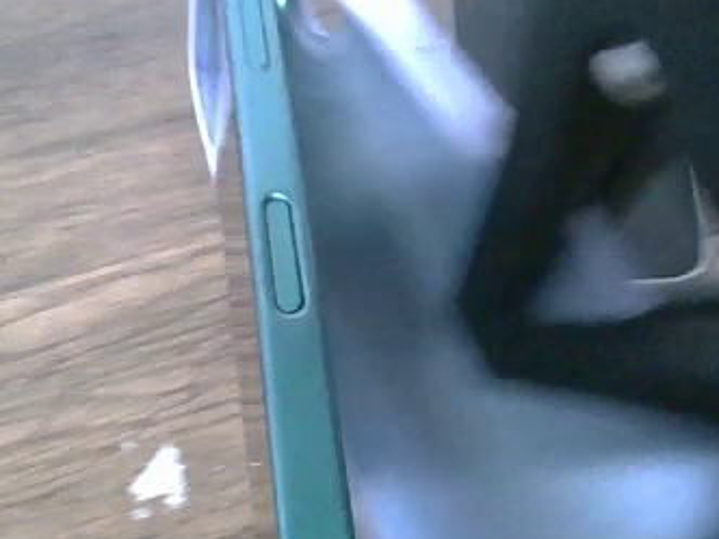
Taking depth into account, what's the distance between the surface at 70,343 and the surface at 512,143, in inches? 7.8 inches
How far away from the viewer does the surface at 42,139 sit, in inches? 12.8 inches
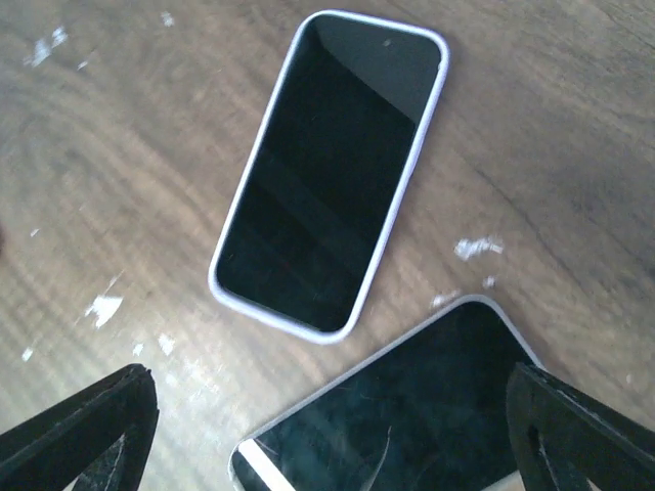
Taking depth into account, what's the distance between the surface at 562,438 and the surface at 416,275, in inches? 4.5 inches
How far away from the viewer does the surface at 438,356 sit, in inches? 6.9 inches
